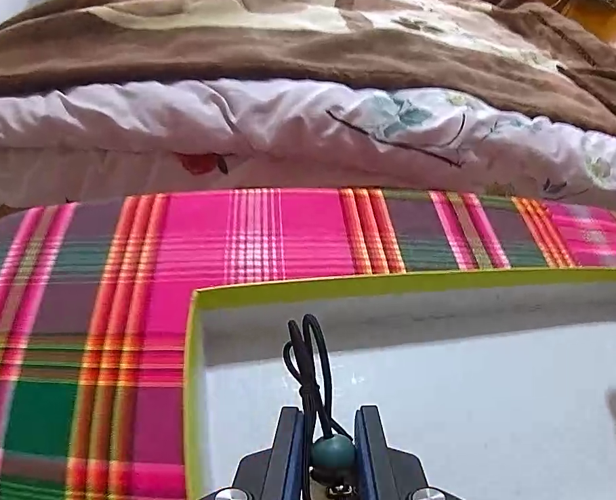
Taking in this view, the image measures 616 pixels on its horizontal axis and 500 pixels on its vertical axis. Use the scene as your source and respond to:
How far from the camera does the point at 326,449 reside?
0.097m

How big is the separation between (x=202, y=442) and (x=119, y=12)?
767 millimetres

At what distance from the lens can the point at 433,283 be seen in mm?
192

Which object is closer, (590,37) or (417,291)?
(417,291)

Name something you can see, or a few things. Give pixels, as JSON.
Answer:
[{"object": "black cord necklace", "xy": [306, 370]}]

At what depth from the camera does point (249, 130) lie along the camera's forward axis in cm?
49.1

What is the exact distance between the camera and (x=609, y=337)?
0.697ft

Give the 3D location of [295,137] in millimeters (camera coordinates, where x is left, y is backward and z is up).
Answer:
(17, -497, 138)

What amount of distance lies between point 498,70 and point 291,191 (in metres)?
0.733

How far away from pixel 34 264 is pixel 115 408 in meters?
0.114

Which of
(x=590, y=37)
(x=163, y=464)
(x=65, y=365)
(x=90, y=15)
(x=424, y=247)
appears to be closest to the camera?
(x=163, y=464)

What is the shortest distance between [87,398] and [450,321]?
18.2 centimetres

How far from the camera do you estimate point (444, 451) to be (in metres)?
0.157

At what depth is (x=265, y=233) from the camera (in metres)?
0.245

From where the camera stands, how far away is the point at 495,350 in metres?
0.198

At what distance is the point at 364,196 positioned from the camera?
0.279 m

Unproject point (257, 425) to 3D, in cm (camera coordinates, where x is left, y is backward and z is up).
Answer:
(2.2, -16.1, -7.2)

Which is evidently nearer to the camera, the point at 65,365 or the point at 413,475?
the point at 413,475
